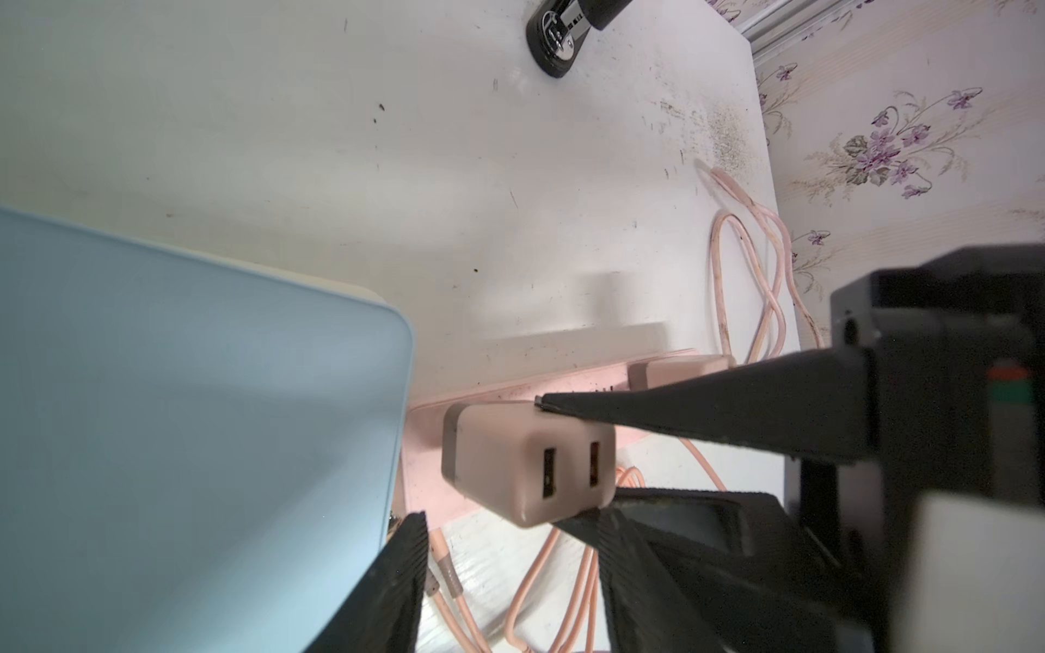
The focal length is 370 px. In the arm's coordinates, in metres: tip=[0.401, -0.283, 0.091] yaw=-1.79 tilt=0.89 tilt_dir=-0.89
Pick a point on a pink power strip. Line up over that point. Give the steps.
Pink power strip: pixel (430, 495)
Where the gripper would land: (516, 528)
Error right in the image ~ 0.000 m
Error up in the image ~ -0.002 m
Image right, in the arm's axes = (cos(yaw), sin(yaw)) = (cos(-1.79), sin(-1.79)) = (-0.217, -0.976)
Image up, in the arm's axes = (-sin(yaw), cos(yaw)) = (0.976, -0.217)
Move = error right * image right + error up * image up = 0.000 * (-0.217, -0.976) + (-0.002) * (0.976, -0.217) = (-0.002, 0.000) m
Goal = tip + move = (0.401, -0.283) + (-0.002, 0.000) = (0.399, -0.283) m
Length of the move = sqrt((-0.002)**2 + 0.000**2) = 0.002 m
Already lined up (within 0.02 m)? 0.002 < 0.02, so yes
